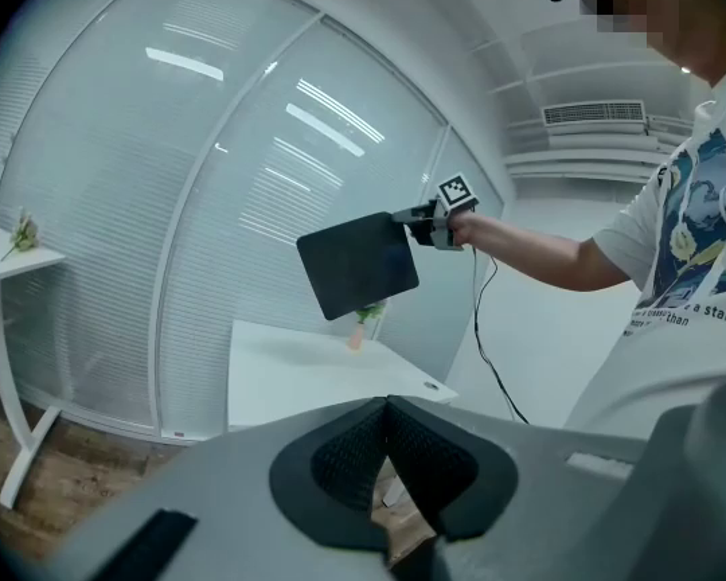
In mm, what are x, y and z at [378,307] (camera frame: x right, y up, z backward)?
(74, -81, -971)

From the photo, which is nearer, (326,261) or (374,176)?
(326,261)

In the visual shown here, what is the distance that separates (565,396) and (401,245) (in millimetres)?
2059

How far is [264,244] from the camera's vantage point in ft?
2.791

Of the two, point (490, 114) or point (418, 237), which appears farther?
point (490, 114)

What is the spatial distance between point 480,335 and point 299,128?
7.273 ft

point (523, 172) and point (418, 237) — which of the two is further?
point (523, 172)

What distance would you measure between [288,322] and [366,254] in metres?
0.670

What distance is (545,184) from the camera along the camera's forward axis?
1.739 m

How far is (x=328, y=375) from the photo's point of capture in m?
0.654

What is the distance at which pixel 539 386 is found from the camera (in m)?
1.329

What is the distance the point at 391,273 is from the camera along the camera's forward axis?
47.5 centimetres

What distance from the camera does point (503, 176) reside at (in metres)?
1.730

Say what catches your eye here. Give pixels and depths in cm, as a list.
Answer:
- small flower sprig (360, 332): 99.3 cm

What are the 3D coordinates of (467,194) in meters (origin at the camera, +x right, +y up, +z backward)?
(0.206, 0.196, -0.352)

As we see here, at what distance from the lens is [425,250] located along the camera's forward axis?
1347 millimetres

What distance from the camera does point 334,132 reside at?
87.3cm

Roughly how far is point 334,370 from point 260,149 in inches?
37.55
